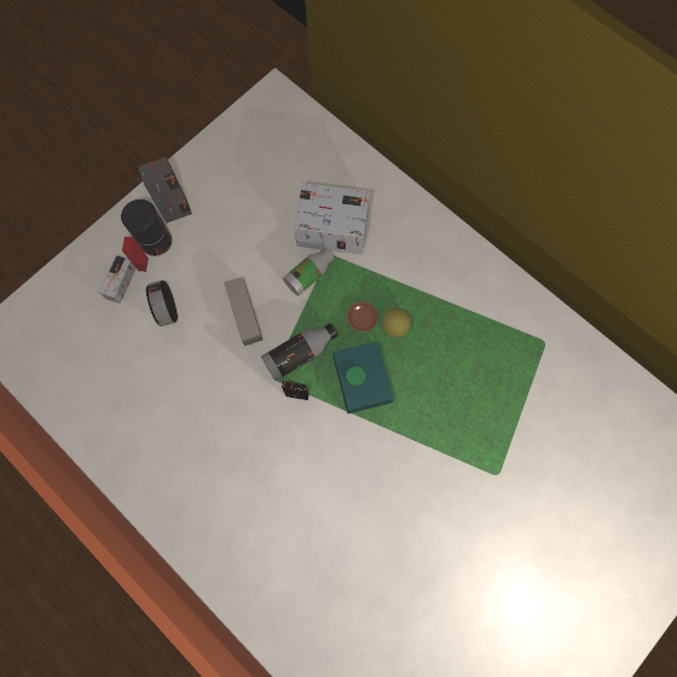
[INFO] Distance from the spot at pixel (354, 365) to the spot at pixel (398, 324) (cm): 11.4
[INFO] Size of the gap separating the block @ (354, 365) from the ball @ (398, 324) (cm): 2.9
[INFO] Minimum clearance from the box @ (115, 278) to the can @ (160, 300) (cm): 6.0
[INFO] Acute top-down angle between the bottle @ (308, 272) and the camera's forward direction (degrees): 47
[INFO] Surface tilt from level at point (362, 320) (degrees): 1
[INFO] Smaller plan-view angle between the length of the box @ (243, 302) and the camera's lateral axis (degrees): 71
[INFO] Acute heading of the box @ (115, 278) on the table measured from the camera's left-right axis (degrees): 72
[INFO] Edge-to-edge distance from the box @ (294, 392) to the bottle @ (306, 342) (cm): 2.2
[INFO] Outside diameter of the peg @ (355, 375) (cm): 3.5
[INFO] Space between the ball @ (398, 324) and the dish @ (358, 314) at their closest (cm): 1.0
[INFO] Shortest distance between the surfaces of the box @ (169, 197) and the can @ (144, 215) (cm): 1.3
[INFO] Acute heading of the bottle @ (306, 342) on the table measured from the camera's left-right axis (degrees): 32
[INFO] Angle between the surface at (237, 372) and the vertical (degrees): 90
